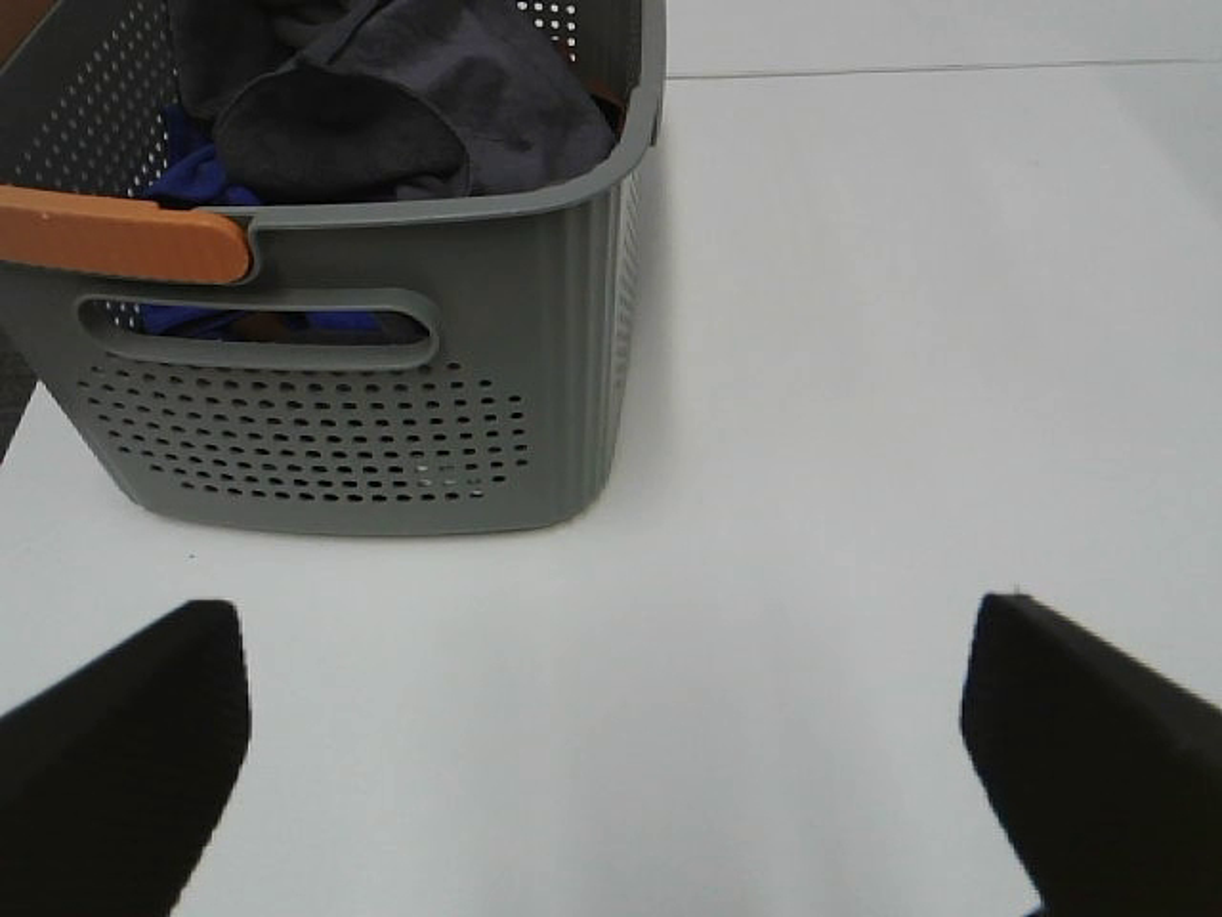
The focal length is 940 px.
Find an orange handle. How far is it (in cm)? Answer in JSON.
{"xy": [115, 237], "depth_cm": 28.2}
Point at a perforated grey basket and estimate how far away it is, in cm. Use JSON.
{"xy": [380, 423], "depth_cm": 36.3}
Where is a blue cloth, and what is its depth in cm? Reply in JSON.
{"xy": [201, 174], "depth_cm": 50.4}
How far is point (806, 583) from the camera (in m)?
0.418
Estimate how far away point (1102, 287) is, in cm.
55.2
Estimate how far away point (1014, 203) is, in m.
0.606
